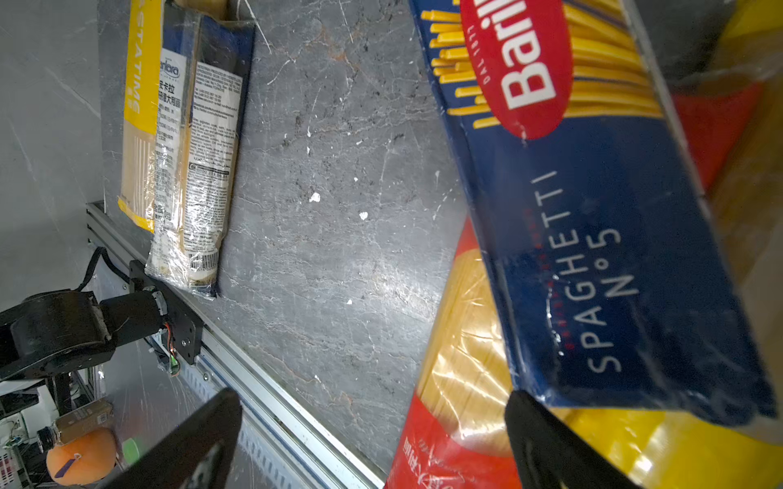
Report the horizontal and vertical correction that brings the gripper in line with the blue Barilla spaghetti pack near 626,327. No need to be exact.
right by 3 inches / up by 1 inch
